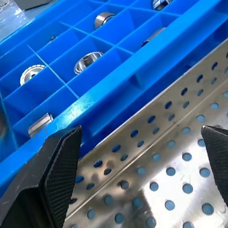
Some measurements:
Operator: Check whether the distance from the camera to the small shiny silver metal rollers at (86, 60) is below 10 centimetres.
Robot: No.
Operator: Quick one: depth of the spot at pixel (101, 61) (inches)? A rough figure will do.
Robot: That's 6 inches.
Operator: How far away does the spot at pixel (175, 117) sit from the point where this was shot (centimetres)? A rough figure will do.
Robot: Depth: 14 centimetres.
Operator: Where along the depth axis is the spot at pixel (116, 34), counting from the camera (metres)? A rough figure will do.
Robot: 0.20 metres.
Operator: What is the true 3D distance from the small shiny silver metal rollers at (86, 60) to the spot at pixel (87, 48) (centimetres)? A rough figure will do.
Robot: Roughly 3 centimetres.
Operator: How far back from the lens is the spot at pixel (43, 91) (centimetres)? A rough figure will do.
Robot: The spot at pixel (43, 91) sits about 19 centimetres away.
